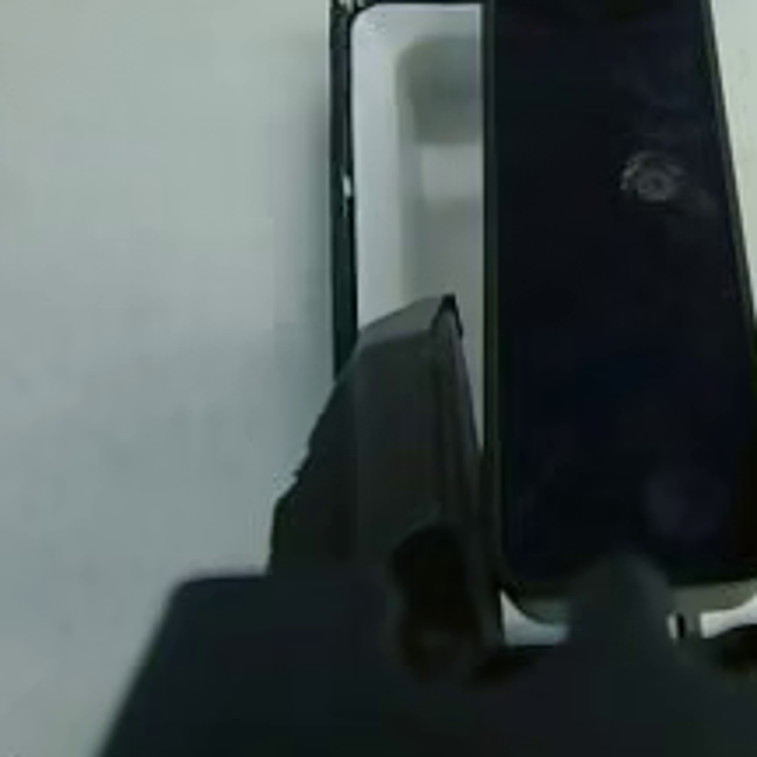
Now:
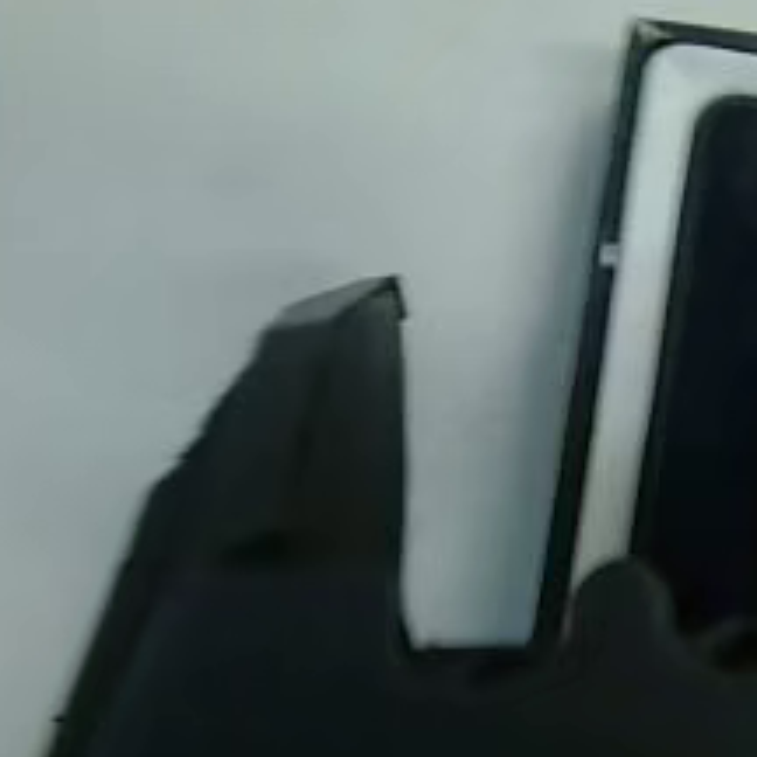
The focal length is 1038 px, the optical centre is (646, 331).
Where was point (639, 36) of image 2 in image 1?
[343, 8]
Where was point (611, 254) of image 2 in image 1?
[349, 185]
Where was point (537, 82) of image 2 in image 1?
[268, 68]
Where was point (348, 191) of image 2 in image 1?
[110, 187]
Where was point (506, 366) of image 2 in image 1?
[281, 312]
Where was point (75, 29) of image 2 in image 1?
out of view
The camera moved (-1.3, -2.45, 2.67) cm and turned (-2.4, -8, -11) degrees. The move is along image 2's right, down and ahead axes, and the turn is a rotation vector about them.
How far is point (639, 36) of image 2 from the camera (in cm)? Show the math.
In image 1: (343, 8)
Lens distortion: small
Without the rotation = (343, 8) rotated by (2.4, 8, 11) degrees = (561, -69)
Shift in y = -69 - 36 = -105 px
Pixels from centre = -69 - 331 = -400 px
Depth = (focal length × move down - pixels from centre × move ahead) / shift = (1038 × (-2.45) - (-400) × 2.67) / (-105) = (-2543.1 - (-1068)) / (-105) = -1475.1 / (-105) = 14.0 cm
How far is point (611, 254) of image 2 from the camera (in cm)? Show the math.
In image 1: (349, 185)
Lens distortion: small
Without the rotation = (349, 185) rotated by (2.4, 8, 11) degrees = (535, 106)
Shift in y = 106 - 254 = -148 px
Pixels from centre = 106 - 331 = -225 px
Depth = (focal length × move down - pixels from centre × move ahead) / shift = (1038 × (-2.45) - (-225) × 2.67) / (-148) = (-2543.1 - (-600.75)) / (-148) = -1942.35 / (-148) = 13.1 cm
